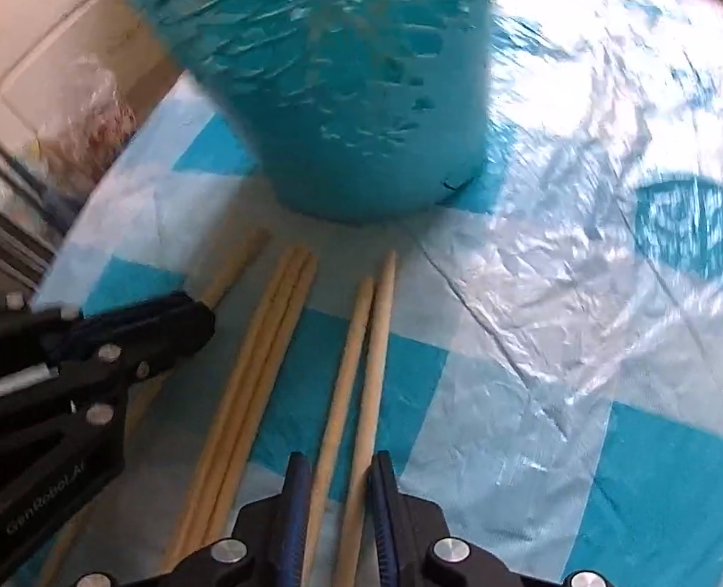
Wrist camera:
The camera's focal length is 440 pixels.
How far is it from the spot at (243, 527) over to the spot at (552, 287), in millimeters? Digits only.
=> 118
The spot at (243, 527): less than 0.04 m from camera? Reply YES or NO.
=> NO
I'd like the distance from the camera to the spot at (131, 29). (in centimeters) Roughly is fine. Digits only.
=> 103
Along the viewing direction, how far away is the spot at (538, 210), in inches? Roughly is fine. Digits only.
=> 6
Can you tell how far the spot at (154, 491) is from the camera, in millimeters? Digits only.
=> 129
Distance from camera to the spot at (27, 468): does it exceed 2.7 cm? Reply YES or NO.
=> YES
